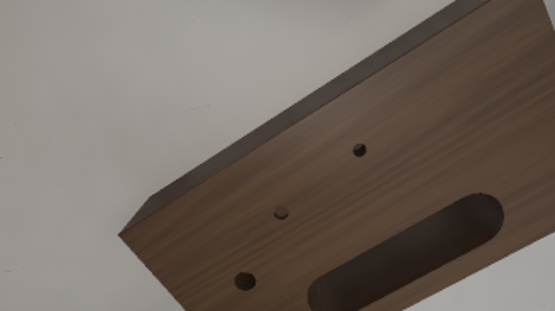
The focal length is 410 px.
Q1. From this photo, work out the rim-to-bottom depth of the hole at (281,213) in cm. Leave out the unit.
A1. 0.4

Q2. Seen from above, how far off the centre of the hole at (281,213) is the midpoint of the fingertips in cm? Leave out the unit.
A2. 2.6

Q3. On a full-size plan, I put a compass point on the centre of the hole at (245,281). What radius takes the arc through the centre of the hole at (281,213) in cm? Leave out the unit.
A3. 4.2

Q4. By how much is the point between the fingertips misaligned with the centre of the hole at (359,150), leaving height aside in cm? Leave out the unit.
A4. 5.6

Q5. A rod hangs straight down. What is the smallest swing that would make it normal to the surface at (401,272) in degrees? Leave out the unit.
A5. 90

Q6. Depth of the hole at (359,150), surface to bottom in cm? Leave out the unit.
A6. 1.2

